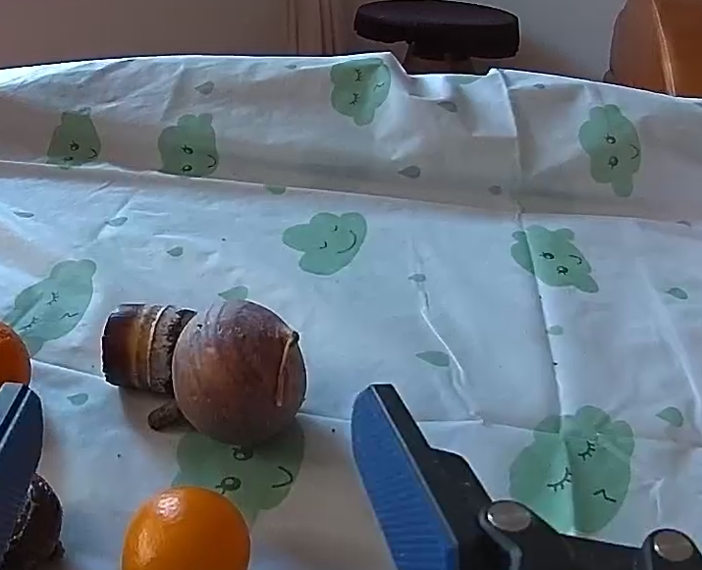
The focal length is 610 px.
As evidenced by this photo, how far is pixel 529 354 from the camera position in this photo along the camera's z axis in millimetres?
249

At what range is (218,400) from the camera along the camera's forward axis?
7.24 inches

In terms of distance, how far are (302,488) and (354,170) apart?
23.0 centimetres

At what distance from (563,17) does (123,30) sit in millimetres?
1676

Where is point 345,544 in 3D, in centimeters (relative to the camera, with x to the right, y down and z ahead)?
(0.2, 8.0, 17.6)

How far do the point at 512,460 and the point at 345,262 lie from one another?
14.5cm

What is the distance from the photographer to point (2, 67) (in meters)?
1.193

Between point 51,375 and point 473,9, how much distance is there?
7.201 ft

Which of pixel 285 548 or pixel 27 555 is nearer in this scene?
pixel 27 555

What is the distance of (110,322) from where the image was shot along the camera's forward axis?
0.212m

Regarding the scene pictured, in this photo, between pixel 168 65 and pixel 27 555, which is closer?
pixel 27 555

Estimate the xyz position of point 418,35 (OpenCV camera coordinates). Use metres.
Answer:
(0.258, -0.815, 1.894)

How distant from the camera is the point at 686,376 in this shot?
0.241 meters

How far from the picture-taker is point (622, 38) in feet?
5.178

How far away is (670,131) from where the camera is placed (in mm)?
366

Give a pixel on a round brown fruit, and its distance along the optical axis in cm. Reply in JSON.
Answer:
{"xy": [238, 372], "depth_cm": 18.3}

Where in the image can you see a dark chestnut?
(29, 532)

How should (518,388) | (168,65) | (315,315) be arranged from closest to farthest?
(518,388), (315,315), (168,65)

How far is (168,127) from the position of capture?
0.389m
